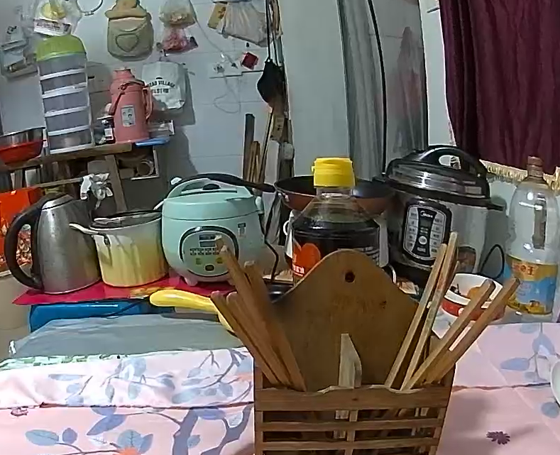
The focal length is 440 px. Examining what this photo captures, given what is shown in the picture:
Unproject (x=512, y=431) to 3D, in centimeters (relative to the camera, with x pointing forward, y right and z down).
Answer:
(39.3, 26.8, 19.3)

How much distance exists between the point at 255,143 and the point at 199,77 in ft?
1.556

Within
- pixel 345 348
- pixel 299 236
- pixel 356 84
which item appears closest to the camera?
pixel 345 348

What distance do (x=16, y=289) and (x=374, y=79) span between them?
2.045 metres

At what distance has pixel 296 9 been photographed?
2.093 metres

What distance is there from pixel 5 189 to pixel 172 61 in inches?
45.95

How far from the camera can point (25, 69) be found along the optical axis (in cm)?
209.1

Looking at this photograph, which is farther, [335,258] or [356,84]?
[356,84]

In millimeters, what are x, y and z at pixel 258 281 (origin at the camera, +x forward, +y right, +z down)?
(275, -13, 34)

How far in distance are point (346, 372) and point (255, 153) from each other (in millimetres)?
2158

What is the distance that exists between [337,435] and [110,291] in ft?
2.445

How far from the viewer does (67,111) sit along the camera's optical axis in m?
1.894

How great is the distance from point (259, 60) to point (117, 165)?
96.2 cm

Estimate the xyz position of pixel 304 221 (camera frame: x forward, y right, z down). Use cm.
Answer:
(35.8, 2.0, -0.5)

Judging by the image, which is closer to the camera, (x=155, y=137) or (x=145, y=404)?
(x=145, y=404)

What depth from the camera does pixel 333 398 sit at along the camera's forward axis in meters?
0.280

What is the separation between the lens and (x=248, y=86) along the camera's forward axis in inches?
91.98

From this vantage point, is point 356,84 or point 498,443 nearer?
point 498,443

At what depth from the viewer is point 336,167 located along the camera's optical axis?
353mm

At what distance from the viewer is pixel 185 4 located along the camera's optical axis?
2166 mm

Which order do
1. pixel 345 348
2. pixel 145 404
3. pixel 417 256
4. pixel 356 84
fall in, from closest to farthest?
pixel 345 348 < pixel 145 404 < pixel 417 256 < pixel 356 84

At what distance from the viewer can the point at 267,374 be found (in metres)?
0.277

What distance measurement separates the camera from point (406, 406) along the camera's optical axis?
283 mm
